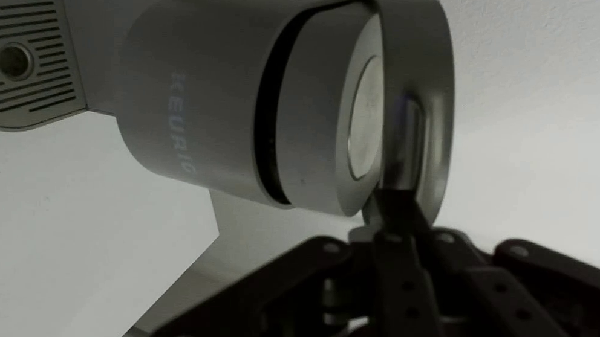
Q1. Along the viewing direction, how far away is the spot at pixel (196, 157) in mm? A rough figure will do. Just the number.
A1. 225

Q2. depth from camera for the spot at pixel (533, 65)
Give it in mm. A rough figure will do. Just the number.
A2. 569

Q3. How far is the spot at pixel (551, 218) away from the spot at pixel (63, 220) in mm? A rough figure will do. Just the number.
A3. 659

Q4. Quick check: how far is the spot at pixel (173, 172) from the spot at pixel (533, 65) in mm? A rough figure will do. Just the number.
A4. 514

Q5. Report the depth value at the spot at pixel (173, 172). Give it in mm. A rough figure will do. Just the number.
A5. 245

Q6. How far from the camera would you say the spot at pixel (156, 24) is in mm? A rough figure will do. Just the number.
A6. 229

